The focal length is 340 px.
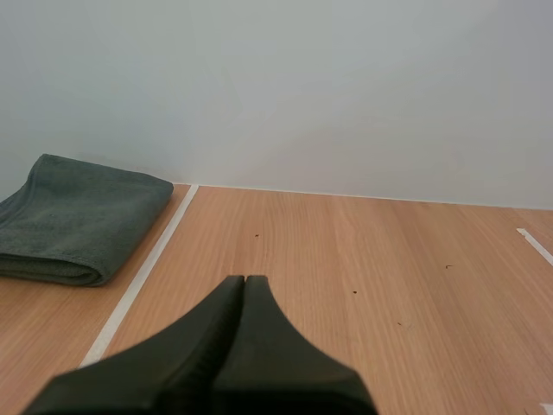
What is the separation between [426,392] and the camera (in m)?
0.24

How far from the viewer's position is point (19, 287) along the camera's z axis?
1.006ft

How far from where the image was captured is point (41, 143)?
0.48 meters

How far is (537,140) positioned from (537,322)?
25.7 centimetres

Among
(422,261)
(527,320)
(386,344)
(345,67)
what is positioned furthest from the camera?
(345,67)

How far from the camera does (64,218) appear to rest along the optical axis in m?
0.36

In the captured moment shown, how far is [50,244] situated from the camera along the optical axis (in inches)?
12.40

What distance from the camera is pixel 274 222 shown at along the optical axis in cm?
42.1

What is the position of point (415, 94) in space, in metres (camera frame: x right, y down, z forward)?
(0.166, -0.138, 0.416)

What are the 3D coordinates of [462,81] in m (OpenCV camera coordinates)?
(0.219, -0.150, 0.405)

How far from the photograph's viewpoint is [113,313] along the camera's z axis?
28.5 cm

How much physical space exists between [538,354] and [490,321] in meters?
0.04

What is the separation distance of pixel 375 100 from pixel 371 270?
214 mm

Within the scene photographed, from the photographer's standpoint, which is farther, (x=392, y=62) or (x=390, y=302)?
(x=392, y=62)

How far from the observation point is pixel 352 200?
0.48m

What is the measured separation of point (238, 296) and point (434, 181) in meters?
0.44

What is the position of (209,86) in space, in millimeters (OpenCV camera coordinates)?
(-92, -152, 426)

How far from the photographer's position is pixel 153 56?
0.41 metres

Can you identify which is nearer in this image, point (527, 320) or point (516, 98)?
point (527, 320)

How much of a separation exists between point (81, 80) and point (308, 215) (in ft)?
1.13

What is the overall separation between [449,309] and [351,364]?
0.390 feet

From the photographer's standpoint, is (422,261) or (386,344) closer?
(386,344)

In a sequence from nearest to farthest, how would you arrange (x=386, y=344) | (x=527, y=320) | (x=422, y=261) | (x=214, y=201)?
(x=386, y=344)
(x=527, y=320)
(x=422, y=261)
(x=214, y=201)
